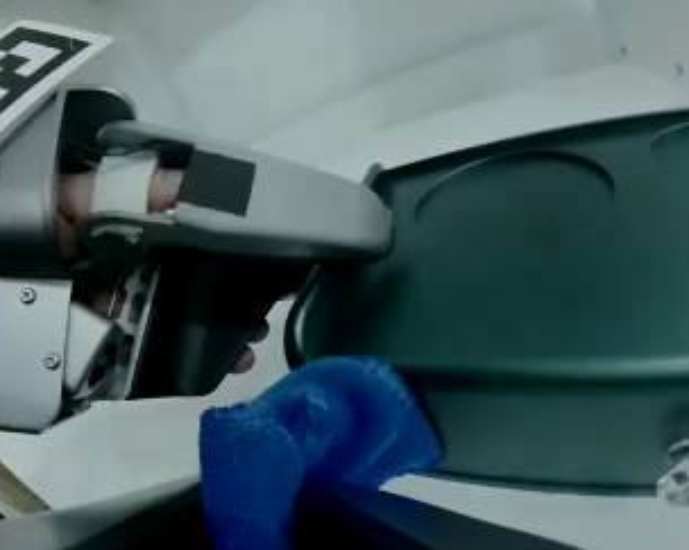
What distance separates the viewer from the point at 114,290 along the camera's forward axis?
0.114 metres

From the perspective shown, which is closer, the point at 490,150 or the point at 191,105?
the point at 490,150

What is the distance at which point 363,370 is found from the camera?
4.17 inches

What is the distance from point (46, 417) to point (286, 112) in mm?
609

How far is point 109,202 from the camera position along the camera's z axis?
0.095 meters

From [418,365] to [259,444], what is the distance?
0.188 ft

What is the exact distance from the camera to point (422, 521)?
70mm

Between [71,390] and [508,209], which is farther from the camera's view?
[508,209]

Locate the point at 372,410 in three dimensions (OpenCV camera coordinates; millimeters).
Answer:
(10, 42, 104)

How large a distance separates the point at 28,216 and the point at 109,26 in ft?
2.219

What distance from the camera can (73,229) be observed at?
9.3 centimetres

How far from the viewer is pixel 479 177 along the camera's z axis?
0.553 ft

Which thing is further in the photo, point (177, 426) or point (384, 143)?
point (384, 143)

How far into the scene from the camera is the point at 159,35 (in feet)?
1.667

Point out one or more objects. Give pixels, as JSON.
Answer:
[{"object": "box", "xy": [676, 308]}]

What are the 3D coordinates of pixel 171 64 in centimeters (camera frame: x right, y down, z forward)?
(-30.5, -40.9, 54.6)

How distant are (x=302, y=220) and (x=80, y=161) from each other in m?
0.083

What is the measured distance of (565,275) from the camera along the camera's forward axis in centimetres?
10.1
